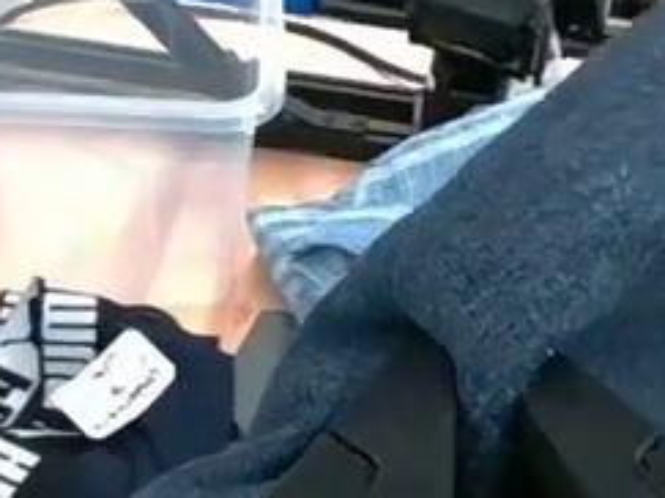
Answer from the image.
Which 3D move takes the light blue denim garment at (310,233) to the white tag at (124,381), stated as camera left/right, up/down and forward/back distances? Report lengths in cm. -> Left by 8.2 cm; down by 6.7 cm; back by 6.7 cm.
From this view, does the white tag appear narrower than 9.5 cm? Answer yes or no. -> Yes.
